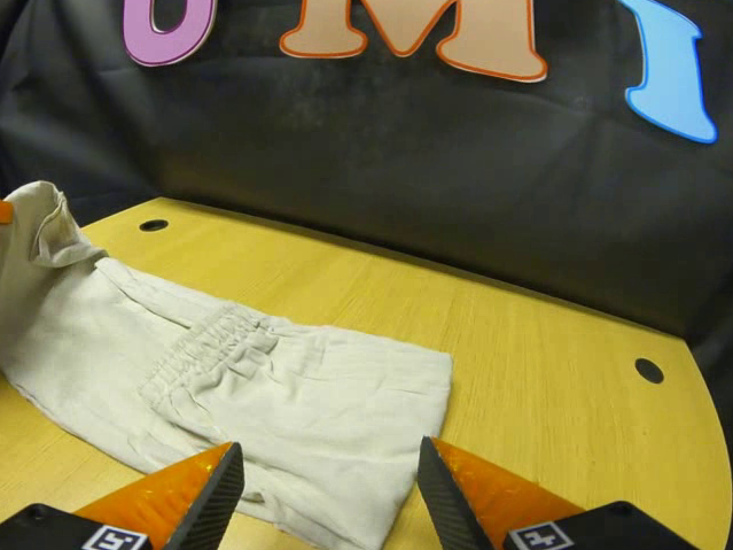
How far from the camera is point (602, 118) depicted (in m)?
0.35

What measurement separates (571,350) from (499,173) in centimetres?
26.7

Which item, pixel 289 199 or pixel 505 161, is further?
pixel 289 199

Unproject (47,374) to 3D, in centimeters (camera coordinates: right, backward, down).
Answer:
(-30.6, -24.1, 10.5)

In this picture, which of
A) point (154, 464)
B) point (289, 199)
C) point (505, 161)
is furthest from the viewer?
point (289, 199)

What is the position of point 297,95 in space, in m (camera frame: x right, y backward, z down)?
(-0.092, -0.465, -0.295)

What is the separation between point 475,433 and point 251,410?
189 millimetres

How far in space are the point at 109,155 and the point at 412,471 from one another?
90.5 cm

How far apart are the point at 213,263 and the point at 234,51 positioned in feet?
1.24

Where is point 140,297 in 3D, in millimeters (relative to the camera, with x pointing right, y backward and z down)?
(-260, -365, 27)

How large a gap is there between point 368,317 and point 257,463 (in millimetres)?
250

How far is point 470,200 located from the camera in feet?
1.58

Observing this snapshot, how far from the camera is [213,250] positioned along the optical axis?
551 mm

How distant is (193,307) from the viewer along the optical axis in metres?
0.36

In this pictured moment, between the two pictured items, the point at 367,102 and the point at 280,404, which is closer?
the point at 280,404

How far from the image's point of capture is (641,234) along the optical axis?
15.53 inches

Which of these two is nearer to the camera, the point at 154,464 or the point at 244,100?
the point at 154,464

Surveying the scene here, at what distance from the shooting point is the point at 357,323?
0.41 meters

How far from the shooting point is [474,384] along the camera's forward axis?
0.34 meters

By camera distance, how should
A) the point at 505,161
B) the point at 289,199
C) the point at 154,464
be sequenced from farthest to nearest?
the point at 289,199
the point at 505,161
the point at 154,464

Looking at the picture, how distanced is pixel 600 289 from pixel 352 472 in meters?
0.46

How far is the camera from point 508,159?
1.397 ft

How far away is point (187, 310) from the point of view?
35.6cm
